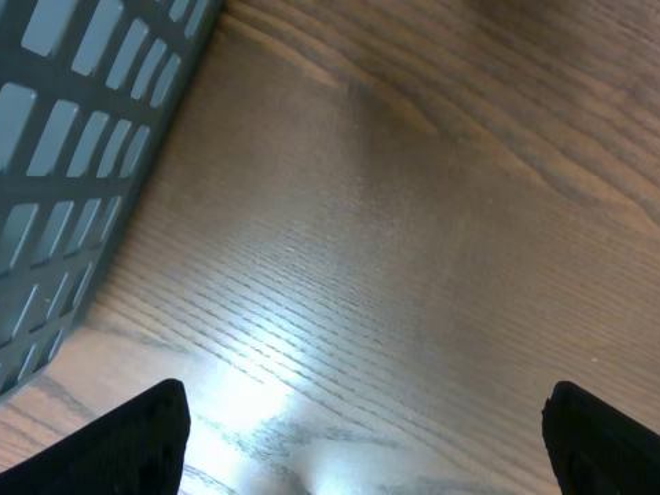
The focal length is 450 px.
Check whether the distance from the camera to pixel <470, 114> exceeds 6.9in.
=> yep
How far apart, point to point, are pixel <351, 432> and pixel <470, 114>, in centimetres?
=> 20.6
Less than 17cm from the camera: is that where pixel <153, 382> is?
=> nope
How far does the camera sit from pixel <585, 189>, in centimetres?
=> 25.5
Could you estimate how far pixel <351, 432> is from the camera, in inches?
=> 10.9
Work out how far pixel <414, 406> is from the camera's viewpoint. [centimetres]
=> 27.4
